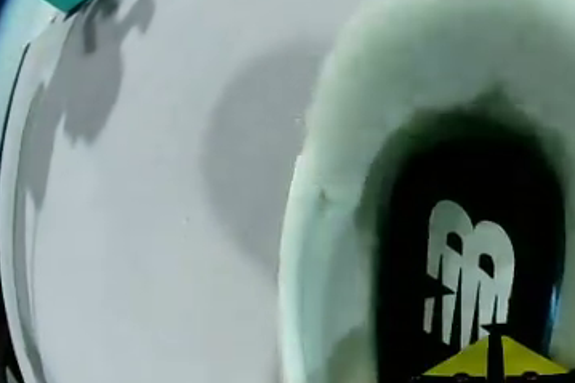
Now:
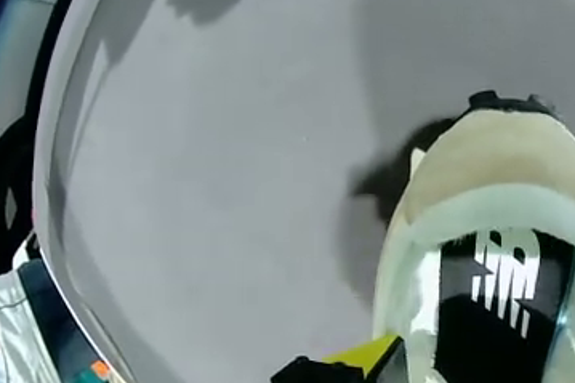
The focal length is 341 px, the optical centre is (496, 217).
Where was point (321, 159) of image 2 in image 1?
[205, 240]
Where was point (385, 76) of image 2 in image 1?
[238, 127]
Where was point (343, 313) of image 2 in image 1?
out of view
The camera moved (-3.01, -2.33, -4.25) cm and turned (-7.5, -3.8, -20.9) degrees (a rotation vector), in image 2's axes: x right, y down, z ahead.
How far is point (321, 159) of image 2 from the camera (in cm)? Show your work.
In image 1: (205, 240)
Lens distortion: too large to triangulate
Depth ~ 17.3 cm
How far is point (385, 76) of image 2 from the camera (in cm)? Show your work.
In image 1: (238, 127)
Lens distortion: too large to triangulate
Depth ~ 16.7 cm
